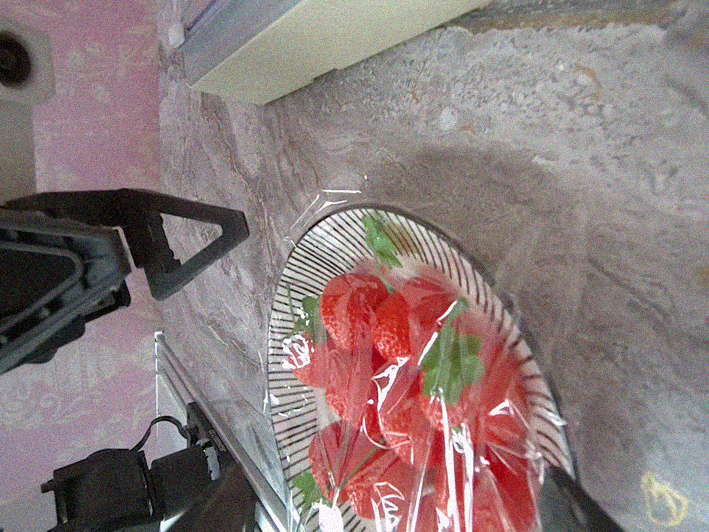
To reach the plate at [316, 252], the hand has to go left.
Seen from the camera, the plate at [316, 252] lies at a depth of 20.7 cm.
